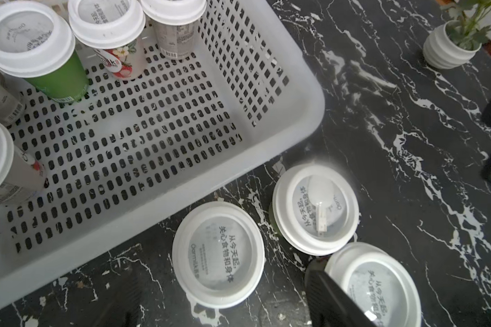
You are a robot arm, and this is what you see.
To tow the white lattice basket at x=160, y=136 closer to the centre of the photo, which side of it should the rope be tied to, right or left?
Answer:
right
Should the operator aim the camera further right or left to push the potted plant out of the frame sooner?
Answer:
left
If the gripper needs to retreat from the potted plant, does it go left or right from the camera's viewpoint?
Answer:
left
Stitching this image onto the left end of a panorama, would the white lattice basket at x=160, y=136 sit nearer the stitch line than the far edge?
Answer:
no
